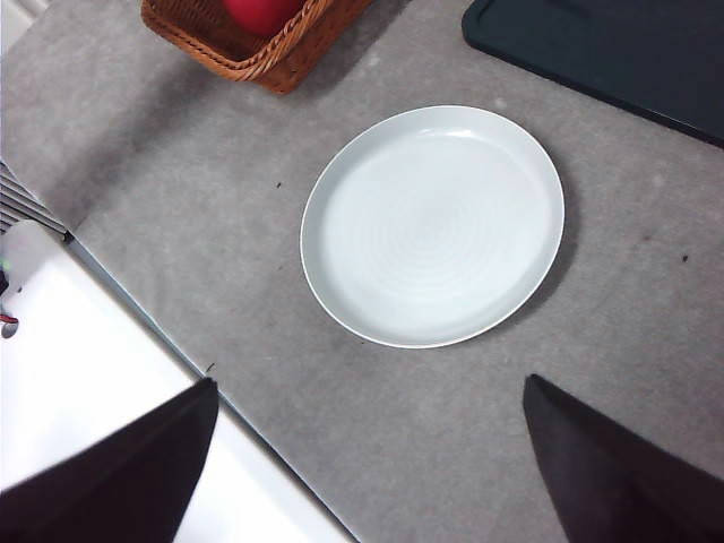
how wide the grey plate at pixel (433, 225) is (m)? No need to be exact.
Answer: 0.18m
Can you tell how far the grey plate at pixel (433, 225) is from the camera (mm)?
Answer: 365mm
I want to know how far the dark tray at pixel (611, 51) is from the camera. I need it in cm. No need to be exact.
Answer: 37cm
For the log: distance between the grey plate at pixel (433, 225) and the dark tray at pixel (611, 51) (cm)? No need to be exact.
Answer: 18cm
